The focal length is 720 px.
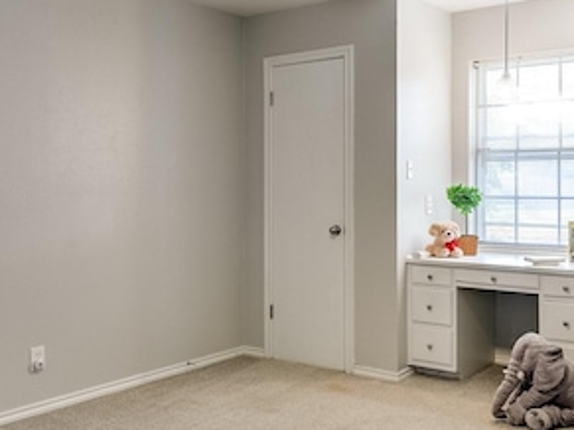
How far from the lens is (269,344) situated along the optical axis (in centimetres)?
507

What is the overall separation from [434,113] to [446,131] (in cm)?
22

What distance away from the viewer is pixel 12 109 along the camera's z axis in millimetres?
3761

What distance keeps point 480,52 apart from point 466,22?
0.79 feet

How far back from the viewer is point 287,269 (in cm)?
495

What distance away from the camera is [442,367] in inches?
174

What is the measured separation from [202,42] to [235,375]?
2.18 metres

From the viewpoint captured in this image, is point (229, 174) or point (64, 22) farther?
point (229, 174)

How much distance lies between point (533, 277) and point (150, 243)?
229cm

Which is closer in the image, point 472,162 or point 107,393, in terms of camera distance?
point 107,393

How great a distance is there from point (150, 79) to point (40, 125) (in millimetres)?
835

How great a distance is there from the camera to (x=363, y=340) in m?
4.59

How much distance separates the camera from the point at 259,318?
513 centimetres

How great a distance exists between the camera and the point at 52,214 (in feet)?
13.0

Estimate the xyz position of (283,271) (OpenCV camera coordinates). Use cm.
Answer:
(-2, 38, 498)

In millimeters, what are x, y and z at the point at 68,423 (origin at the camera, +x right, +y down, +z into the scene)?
(-1088, 1035, 3746)

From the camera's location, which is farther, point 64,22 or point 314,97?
point 314,97

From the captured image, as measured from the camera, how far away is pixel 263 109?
503 centimetres

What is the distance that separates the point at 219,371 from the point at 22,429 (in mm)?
1349

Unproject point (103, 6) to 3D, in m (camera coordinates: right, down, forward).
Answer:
(-1.05, -1.20, 4.17)

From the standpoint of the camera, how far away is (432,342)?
174 inches
